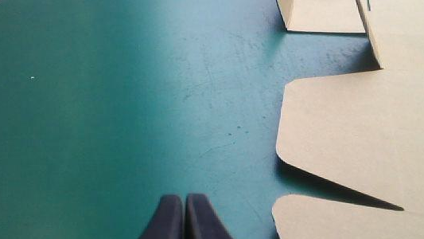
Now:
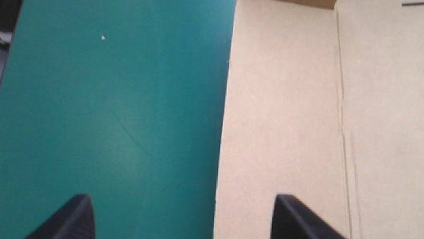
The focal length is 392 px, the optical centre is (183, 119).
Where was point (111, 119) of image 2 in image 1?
[26, 137]
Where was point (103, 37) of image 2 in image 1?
[32, 77]
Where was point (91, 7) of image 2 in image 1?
[25, 58]
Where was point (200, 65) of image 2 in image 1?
[117, 98]
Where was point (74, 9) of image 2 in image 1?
[9, 59]
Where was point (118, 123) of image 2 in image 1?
[32, 139]
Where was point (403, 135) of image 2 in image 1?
[277, 142]
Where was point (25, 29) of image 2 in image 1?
out of view
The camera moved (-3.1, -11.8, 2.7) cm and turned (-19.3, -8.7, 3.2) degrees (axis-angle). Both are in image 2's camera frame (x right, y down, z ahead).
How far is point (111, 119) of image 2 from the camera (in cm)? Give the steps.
Same point in image 1: (26, 137)
Lens distortion: small
Corrected for the turn = (26, 137) rotated by (19.3, 8.7, -3.2) degrees = (85, 11)
Shift in y = 11 - 119 = -108 px
Pixels from centre = 11 - 119 = -108 px
Depth = (focal length * move down - pixels from centre * move ahead) / shift = (392 * (-11.8) - (-108) * 2.7) / (-108) = (-4625.6 - (-291.6)) / (-108) = -4334 / (-108) = 40.1 cm
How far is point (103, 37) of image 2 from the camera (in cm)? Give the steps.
Same point in image 1: (32, 77)
Lens distortion: small
Corrected for the turn = (32, 77) rotated by (19.3, 8.7, -3.2) degrees = (81, -54)
Shift in y = -54 - 37 = -91 px
Pixels from centre = -54 - 119 = -173 px
Depth = (focal length * move down - pixels from centre * move ahead) / shift = (392 * (-11.8) - (-173) * 2.7) / (-91) = (-4625.6 - (-467.1)) / (-91) = -4158.5 / (-91) = 45.7 cm
